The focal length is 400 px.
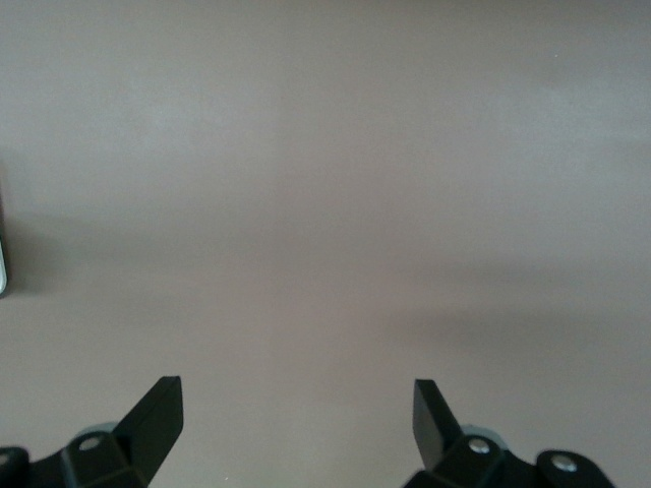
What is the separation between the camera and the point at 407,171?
533mm

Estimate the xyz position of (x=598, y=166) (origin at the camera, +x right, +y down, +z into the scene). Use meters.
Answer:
(0.364, -0.107, 0.524)

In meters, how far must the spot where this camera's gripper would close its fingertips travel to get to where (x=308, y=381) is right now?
0.454

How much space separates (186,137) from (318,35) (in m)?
0.222

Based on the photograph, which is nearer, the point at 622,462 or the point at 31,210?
the point at 31,210

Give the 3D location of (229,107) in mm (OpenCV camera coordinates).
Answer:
(-132, -185, 525)

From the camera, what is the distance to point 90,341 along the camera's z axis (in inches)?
23.33

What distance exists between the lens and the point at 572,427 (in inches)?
23.36

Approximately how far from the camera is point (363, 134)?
1.728 ft

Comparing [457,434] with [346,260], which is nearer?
[457,434]

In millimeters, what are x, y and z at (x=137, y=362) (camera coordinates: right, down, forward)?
(-290, 178, 596)

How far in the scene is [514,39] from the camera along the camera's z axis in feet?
1.638

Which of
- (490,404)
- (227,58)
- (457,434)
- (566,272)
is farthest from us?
(490,404)

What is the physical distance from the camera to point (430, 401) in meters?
0.127

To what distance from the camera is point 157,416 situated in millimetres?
127

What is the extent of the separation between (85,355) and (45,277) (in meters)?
0.132

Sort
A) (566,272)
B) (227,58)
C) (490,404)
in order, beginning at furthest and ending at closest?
1. (490,404)
2. (566,272)
3. (227,58)

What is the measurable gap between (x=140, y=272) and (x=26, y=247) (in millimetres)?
171

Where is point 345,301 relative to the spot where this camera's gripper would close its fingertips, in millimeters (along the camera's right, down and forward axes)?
(36, 21, 405)

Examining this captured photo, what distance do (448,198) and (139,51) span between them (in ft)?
1.497

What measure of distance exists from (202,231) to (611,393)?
0.648 meters

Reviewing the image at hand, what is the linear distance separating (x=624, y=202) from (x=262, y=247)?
0.500 metres

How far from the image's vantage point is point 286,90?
519mm

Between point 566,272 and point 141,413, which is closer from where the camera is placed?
point 141,413

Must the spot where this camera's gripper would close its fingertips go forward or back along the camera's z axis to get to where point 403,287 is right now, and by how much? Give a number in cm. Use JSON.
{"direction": "forward", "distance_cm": 39.9}

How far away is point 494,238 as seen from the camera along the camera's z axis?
0.546m

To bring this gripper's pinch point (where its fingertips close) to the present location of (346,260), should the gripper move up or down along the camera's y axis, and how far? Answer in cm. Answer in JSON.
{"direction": "up", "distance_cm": 3.8}
